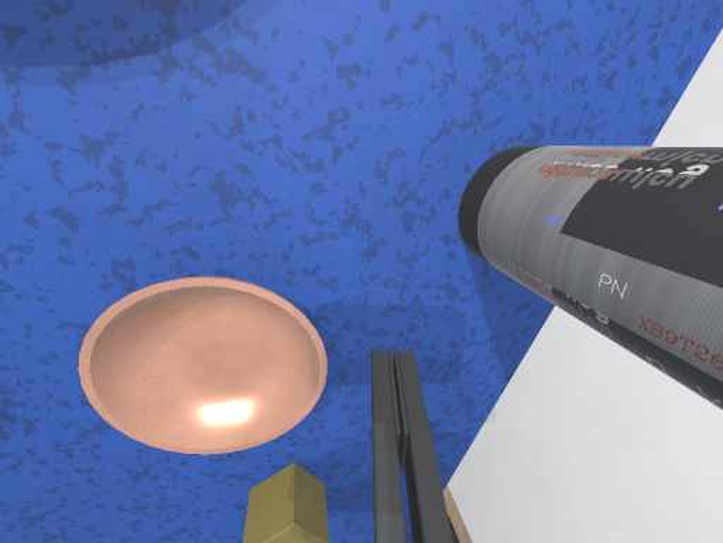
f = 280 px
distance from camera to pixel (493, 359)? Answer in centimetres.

Depth: 16.8 centimetres.

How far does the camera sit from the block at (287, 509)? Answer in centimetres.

Somewhere near 14.7 centimetres.

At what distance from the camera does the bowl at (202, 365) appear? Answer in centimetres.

It's roughly 12.5 centimetres from the lens.

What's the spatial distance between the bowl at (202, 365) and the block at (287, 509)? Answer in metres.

They're about 0.091 metres apart.

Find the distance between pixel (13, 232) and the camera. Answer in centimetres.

The depth is 9.5 centimetres.

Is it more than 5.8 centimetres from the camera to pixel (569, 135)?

yes

